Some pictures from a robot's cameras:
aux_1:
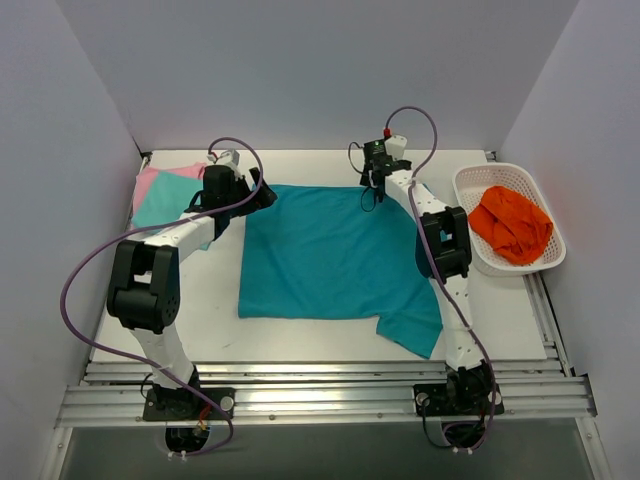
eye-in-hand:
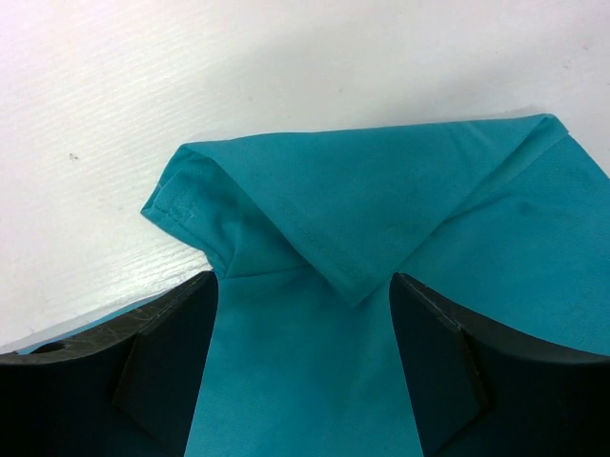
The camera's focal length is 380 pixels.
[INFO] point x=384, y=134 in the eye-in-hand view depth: 173 mm
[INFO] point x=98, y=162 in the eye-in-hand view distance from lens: 181 mm
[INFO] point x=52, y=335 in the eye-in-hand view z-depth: 182 mm
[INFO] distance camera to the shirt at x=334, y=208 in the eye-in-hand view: 171 mm
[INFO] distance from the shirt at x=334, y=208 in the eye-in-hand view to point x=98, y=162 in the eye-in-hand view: 117 mm
